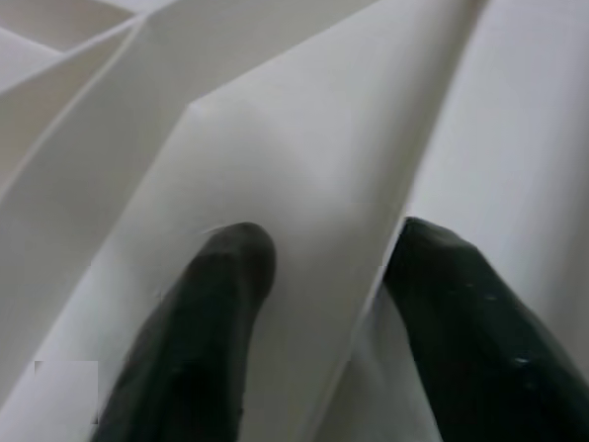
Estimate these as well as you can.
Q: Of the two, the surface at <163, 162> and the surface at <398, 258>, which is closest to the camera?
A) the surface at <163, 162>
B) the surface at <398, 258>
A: B
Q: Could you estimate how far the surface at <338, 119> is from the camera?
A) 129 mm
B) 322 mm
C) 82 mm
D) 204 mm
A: A
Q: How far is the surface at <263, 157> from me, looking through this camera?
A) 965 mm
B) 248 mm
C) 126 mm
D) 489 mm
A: C
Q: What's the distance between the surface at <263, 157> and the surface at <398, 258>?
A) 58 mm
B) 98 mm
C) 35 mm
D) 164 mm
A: A
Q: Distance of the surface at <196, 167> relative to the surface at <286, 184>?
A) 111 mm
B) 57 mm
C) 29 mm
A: C
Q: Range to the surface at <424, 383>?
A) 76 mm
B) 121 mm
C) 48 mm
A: A
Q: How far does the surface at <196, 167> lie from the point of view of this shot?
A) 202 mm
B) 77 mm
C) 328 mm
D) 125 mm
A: D
